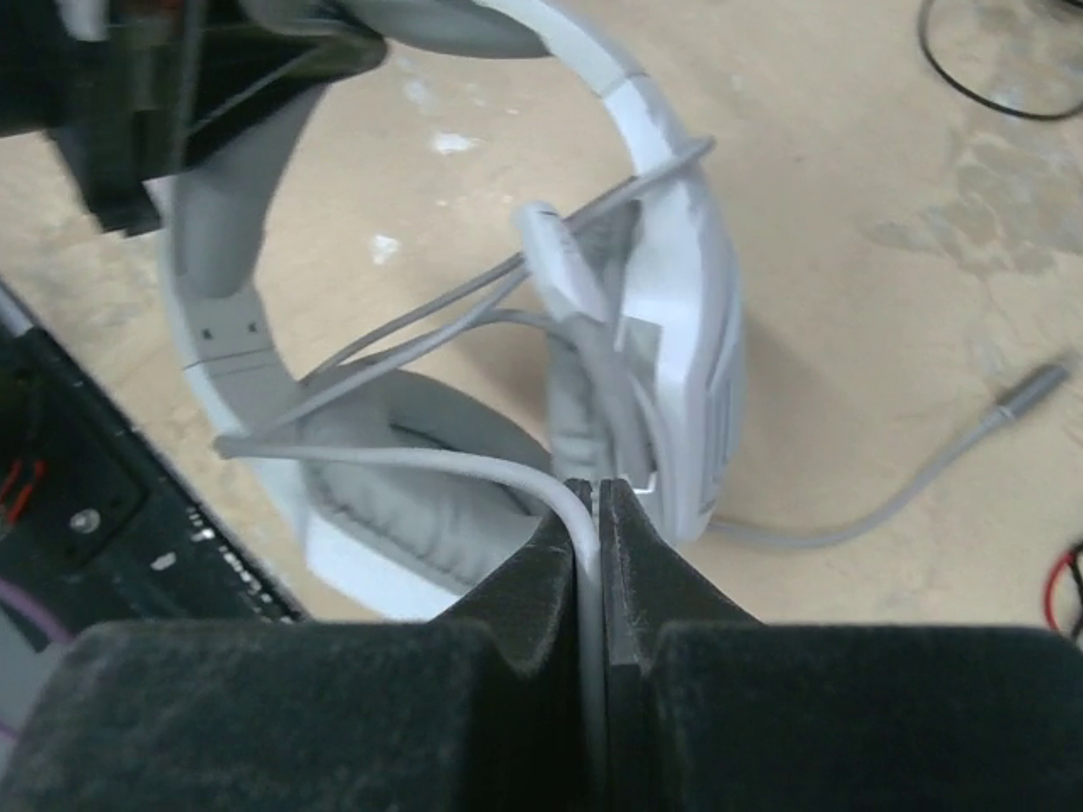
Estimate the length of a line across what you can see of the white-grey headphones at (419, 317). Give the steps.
Physical size ≈ 17.8 cm
Opposite edges: (192, 384), (723, 229)
Apparent size = √((723 - 192)² + (384 - 229)²) = 553 px
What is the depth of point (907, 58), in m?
0.382
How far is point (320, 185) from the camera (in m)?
0.423
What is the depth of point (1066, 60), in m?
0.371
